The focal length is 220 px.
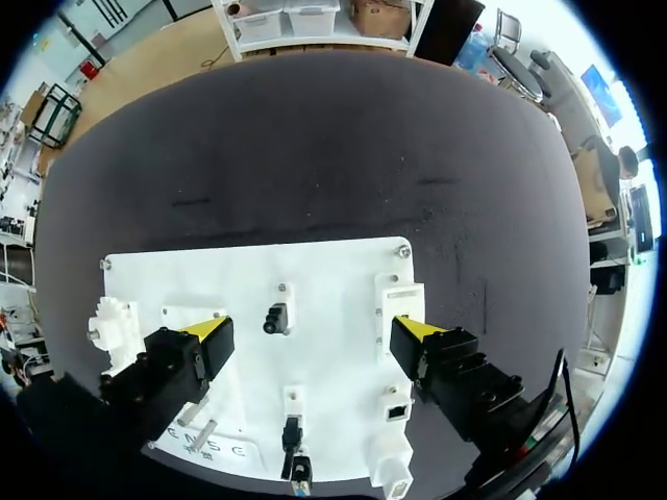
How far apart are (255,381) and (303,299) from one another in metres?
0.078

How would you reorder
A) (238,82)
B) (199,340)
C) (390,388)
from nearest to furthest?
(199,340) < (390,388) < (238,82)

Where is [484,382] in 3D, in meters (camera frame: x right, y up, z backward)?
(0.052, -0.044, -0.045)

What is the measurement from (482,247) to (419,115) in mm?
139

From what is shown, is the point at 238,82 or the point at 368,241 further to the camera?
the point at 238,82

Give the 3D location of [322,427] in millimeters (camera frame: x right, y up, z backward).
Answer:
(1, -153, -136)

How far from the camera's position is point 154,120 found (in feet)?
0.565

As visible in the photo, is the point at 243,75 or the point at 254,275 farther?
the point at 243,75

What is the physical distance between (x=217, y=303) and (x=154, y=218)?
0.338ft

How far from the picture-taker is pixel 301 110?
17.2 cm

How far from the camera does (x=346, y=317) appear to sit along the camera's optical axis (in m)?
0.146

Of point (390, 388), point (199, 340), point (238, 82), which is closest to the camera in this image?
point (199, 340)

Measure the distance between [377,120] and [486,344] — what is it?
0.770ft

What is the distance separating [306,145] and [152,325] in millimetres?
206

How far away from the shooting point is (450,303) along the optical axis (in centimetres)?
15.6

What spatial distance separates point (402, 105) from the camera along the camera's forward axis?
0.175 m

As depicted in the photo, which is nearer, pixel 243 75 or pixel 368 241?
pixel 368 241

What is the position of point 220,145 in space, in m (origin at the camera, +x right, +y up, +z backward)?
(-0.090, 0.088, -0.168)

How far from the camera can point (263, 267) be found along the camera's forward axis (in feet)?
0.489

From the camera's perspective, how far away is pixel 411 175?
166 mm

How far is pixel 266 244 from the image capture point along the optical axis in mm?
159

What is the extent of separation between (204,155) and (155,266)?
106mm

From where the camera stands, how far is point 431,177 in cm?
16.6
